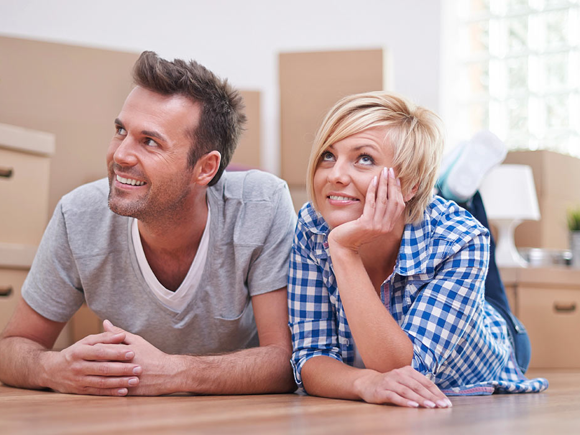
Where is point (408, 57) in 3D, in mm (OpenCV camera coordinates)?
(583, -786, 3544)

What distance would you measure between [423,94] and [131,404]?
2.73 meters

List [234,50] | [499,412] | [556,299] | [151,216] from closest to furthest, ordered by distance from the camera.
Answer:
[499,412]
[151,216]
[556,299]
[234,50]

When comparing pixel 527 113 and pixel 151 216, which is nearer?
pixel 151 216

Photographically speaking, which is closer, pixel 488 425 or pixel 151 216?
pixel 488 425

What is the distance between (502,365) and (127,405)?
32.1 inches

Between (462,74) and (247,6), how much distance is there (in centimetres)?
126

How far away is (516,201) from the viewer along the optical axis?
8.78ft

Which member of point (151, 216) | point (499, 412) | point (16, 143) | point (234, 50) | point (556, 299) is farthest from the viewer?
point (234, 50)

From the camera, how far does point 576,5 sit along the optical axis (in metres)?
3.71

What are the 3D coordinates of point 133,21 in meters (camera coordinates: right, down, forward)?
(-0.74, -0.93, 3.41)

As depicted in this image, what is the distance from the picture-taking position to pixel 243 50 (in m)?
3.50

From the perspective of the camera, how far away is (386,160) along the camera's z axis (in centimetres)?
131

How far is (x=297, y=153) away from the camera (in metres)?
2.94

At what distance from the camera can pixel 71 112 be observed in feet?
8.55

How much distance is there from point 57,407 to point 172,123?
22.9 inches

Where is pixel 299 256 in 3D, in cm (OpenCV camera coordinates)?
(2, 8, 141)

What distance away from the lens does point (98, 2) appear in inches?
133

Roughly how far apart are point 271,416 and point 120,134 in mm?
670

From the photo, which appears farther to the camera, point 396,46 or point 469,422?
point 396,46

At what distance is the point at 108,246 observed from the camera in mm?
1480

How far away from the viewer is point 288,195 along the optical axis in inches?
63.6

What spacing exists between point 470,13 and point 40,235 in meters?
2.70
